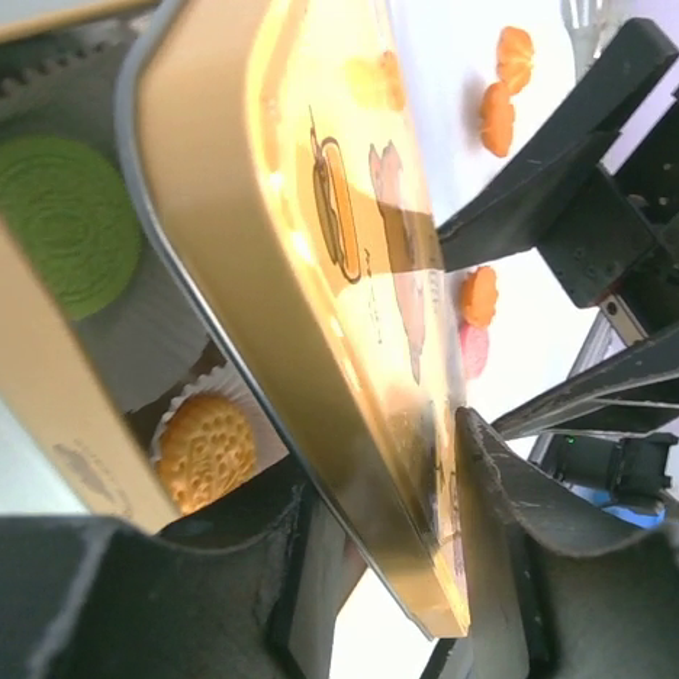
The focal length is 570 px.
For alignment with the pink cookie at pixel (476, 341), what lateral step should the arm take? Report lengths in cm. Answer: Right 5.1 centimeters
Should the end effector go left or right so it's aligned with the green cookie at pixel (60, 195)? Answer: Left
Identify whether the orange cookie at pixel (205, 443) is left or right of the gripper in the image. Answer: Left
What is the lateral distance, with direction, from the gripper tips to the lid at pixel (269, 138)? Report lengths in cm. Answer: Left 1.4 centimeters
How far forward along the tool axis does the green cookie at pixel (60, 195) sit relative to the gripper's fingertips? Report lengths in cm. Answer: Roughly 3.3 centimeters
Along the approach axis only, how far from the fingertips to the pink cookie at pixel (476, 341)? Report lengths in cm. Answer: Roughly 17.8 centimeters
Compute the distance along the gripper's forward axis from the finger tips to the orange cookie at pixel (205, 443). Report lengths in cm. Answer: Roughly 1.0 centimeters
